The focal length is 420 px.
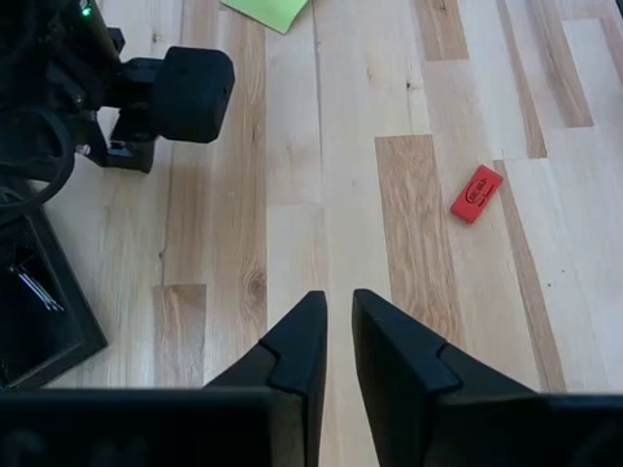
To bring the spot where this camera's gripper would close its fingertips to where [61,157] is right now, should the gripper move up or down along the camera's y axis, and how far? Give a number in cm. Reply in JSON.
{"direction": "up", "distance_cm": 5.8}

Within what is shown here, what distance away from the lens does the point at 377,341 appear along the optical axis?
0.081 meters

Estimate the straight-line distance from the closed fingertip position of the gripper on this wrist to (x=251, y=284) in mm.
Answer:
198

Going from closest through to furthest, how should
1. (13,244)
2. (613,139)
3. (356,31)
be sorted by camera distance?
(13,244)
(613,139)
(356,31)

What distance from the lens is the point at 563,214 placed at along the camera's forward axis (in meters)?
0.315

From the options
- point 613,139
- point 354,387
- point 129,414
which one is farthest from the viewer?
point 613,139

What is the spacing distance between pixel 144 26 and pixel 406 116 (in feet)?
0.834

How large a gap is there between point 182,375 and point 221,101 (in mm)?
179

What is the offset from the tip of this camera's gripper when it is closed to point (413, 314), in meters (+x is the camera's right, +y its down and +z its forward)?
(0.062, 0.036, 0.181)

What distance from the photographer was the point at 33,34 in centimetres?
18.5

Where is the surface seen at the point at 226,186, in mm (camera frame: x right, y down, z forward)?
(-66, -37, 327)

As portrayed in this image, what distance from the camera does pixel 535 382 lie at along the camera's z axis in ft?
0.901

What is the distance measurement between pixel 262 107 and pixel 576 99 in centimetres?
26.0

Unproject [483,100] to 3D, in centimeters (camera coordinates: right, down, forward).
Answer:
(14.3, -11.0, 35.1)

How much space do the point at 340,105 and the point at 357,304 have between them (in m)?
0.283

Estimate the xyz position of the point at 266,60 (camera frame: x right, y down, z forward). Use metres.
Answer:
(-0.039, -0.152, 0.369)

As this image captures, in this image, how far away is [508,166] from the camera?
0.330 meters

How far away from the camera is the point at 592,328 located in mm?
286

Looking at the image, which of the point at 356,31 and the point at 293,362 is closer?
the point at 293,362

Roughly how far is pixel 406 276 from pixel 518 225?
0.094 metres

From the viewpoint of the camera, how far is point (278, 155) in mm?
336

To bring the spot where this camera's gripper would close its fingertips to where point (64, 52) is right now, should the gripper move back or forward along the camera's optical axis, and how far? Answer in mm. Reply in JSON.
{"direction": "forward", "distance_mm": 93}

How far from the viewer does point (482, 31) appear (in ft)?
1.236

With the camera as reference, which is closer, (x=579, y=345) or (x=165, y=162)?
(x=579, y=345)

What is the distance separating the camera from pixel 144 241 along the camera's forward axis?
12.27 inches

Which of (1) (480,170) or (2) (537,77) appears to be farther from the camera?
(2) (537,77)

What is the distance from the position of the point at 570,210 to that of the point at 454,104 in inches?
4.80
